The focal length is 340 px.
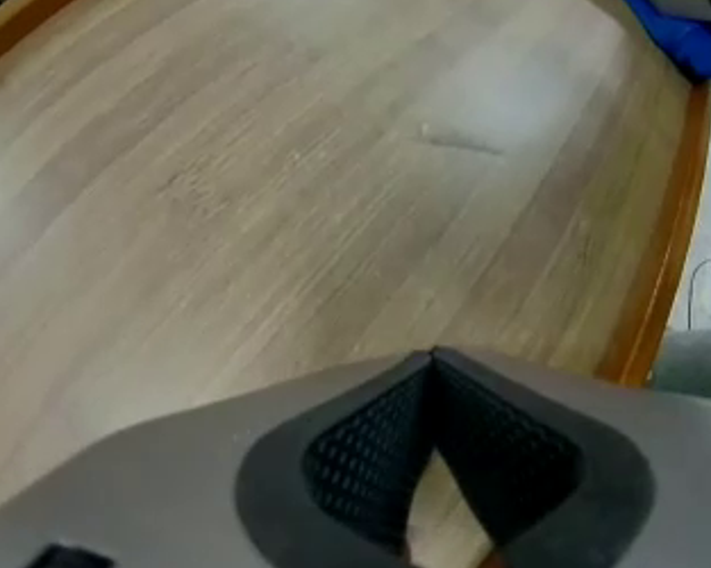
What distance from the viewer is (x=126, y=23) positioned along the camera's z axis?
0.110 meters

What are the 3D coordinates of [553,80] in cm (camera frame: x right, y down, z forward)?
(9.7, -9.8, 13.1)

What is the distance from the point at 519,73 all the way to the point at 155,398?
0.639ft

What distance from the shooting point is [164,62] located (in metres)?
0.112

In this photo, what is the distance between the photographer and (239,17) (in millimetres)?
116

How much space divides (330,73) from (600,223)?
0.443 ft

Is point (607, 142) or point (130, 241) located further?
point (607, 142)

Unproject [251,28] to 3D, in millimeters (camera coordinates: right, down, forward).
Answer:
(-48, -101, 117)

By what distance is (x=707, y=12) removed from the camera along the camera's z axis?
0.094m

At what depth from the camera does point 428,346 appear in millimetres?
117

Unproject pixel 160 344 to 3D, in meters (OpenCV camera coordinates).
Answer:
(-0.061, 0.021, 0.109)

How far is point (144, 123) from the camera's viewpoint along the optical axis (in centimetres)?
11.1

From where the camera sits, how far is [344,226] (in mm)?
117

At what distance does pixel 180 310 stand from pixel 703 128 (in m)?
0.283

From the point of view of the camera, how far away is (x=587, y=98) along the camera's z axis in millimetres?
132

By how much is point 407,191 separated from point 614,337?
4.27 inches

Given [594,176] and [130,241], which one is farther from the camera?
[594,176]

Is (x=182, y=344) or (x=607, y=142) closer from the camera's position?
(x=182, y=344)

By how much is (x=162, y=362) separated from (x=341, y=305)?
6.0cm

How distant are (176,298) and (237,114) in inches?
2.61

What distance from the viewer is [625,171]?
0.132 meters
